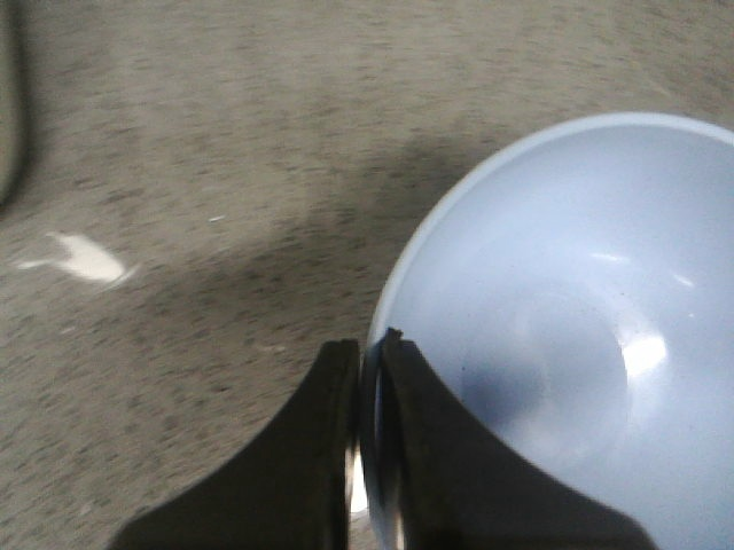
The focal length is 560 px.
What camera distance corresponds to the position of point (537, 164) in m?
0.143

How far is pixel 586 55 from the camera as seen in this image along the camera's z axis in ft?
0.947

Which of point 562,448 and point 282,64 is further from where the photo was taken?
point 282,64

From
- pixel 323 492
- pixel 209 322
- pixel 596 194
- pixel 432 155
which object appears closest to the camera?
pixel 323 492

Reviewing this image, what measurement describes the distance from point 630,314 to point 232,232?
0.546ft

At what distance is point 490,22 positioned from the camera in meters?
0.287

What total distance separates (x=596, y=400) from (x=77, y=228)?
0.719 feet

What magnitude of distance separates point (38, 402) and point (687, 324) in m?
0.244

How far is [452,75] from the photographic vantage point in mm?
280

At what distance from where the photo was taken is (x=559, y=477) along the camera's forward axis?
0.168m

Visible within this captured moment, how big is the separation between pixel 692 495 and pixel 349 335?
140 mm

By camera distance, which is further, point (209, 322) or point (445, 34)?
point (445, 34)

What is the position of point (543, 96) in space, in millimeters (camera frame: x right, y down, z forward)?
(87, -76, 282)

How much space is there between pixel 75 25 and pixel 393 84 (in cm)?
15.2

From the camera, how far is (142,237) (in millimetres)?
251

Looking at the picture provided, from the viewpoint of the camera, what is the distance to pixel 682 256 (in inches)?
6.45

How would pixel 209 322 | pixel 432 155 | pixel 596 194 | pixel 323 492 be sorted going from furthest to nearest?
pixel 432 155, pixel 209 322, pixel 596 194, pixel 323 492

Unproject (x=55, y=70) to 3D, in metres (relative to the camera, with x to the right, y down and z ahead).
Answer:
(-0.144, -0.082, 0.261)

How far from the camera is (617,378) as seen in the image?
173 millimetres

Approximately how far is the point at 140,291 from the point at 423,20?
188 mm

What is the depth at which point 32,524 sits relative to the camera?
0.227 m

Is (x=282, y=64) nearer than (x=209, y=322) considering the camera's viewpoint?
No

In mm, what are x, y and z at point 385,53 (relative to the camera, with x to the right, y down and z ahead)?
(9, -97, 278)
